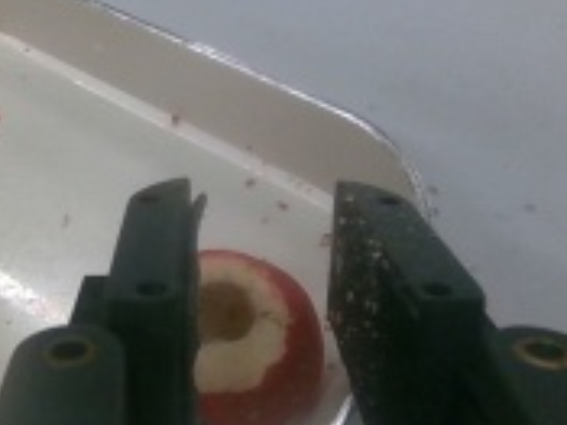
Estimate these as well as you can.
**Question:** camera to the surface at (477,257) distance pls
Tell me briefly.
**Answer:** Somewhere near 137 millimetres.

**Question:** From the camera, how far is the loose fruit at (254,345)? Tell me briefly.
**Answer:** 107 millimetres from the camera.

**Question:** Could you estimate how far the surface at (497,111) is from the camera? Tell me briefly.
**Answer:** Estimated at 156 millimetres.

**Question:** I'm wondering how far the surface at (27,43) is from the surface at (474,358). Tell me briefly.
**Answer:** Looks like 138 millimetres.

**Question:** Along the viewing direction, how far away is the surface at (335,358)? Answer in a sentence.
**Answer:** The depth is 109 millimetres.

